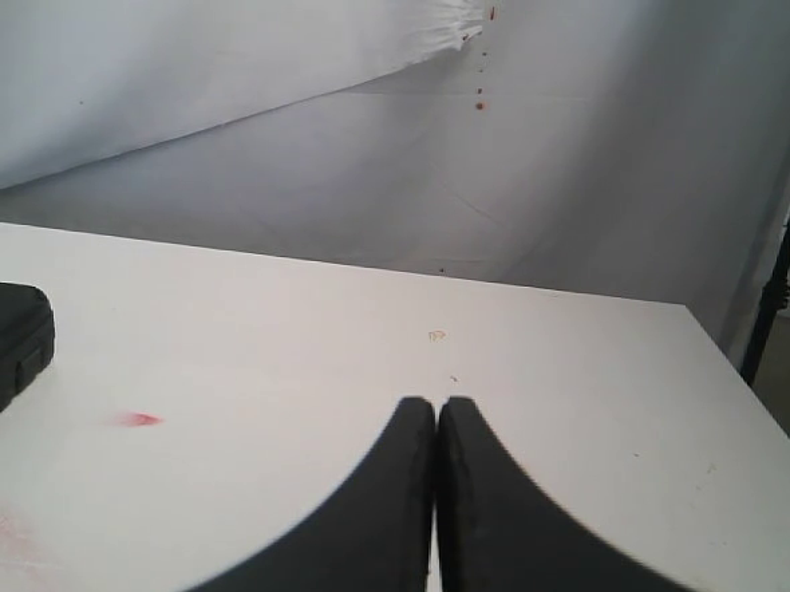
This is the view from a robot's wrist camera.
how far ahead of the gripper tips is the case located at (22, 335) along its axis
Measure in mm.

305

Is the case located at (22, 335) rightward of where the gripper currently is? Yes or no?

no

